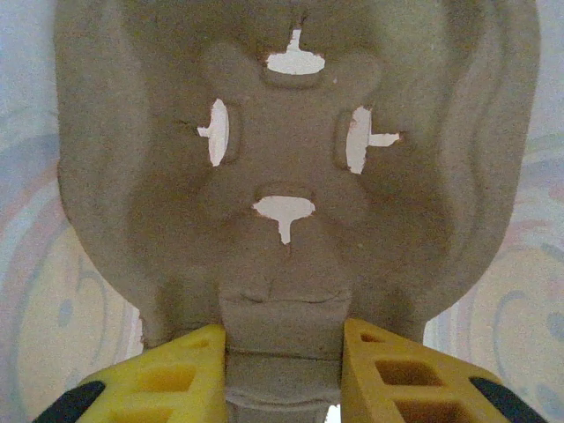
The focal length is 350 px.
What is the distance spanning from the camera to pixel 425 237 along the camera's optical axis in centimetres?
9.4

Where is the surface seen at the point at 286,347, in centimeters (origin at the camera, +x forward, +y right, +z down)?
(8.7, 0.2, 3.4)

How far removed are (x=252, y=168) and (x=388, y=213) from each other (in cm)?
4.7

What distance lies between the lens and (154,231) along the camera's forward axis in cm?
9.4

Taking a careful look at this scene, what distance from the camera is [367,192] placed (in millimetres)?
115

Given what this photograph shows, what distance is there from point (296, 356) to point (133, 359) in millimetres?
39

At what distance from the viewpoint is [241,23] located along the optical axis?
0.095 meters

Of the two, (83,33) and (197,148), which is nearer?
(83,33)

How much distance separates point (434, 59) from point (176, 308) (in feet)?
0.300

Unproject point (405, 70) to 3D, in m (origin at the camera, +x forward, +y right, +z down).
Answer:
(0.094, 0.035, -0.039)

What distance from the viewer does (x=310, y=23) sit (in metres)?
0.096

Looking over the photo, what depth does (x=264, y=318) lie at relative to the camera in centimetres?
8.6

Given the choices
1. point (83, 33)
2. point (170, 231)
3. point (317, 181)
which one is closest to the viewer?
point (83, 33)

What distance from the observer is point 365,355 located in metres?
0.071

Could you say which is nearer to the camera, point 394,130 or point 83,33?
point 83,33

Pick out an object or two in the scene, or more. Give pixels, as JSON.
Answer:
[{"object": "cup carrier", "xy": [291, 221]}]

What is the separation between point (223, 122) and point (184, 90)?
0.065 ft

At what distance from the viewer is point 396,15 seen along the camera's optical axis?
8.6cm
